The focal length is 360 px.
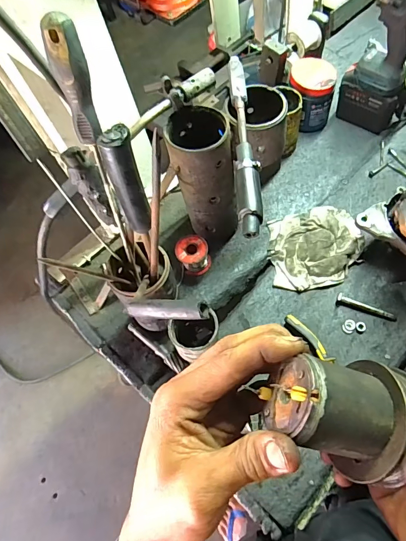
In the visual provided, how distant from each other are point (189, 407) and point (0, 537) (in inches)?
59.44

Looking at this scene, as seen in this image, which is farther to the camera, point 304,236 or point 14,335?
point 14,335

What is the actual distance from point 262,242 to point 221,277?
0.334ft

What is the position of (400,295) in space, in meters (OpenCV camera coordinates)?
(0.346, 0.043, 0.596)

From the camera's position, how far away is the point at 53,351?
1.655m

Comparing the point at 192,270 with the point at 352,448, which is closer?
the point at 352,448

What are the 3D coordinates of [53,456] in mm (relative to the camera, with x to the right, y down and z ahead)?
(-522, 664, 1397)

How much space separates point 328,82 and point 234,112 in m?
0.311

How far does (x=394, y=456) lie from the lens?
19.3cm

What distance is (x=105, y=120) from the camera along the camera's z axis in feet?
2.284

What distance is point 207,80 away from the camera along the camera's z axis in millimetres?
506

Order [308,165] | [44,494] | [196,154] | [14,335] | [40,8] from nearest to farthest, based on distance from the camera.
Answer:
[196,154]
[40,8]
[308,165]
[44,494]
[14,335]

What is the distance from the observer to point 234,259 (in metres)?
0.661

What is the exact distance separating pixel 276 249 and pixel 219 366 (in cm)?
45.9

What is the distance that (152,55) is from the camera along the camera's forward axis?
240.2cm

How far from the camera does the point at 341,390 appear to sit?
0.636ft

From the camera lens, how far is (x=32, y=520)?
132.3 centimetres

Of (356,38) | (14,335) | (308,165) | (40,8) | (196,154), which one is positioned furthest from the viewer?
(14,335)

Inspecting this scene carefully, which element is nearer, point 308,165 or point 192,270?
point 192,270

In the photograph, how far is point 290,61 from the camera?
72.1 cm

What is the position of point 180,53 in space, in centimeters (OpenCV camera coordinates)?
(-12.2, -133.9, 224.3)

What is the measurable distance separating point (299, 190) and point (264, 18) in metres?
1.134

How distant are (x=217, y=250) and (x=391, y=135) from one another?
18.21 inches
